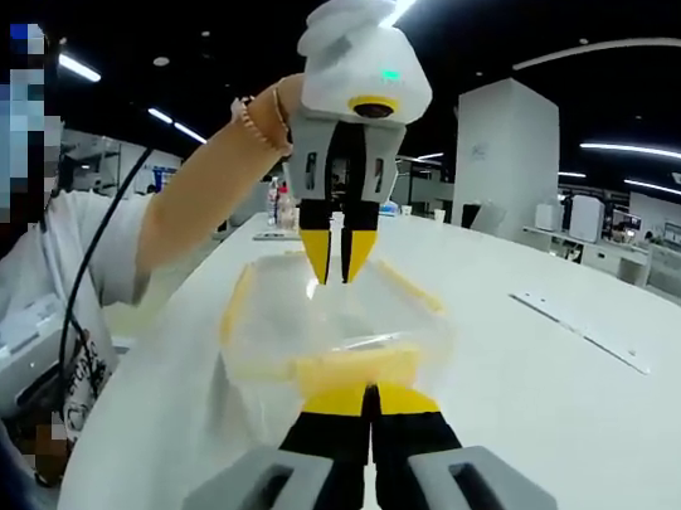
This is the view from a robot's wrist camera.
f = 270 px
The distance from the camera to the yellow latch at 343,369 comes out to 121 millimeters.
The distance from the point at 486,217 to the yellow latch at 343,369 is 2052 millimeters.
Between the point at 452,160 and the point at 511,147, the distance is 1636 millimeters.
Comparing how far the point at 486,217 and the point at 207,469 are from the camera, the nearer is the point at 207,469.
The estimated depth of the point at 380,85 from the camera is 109 millimeters.
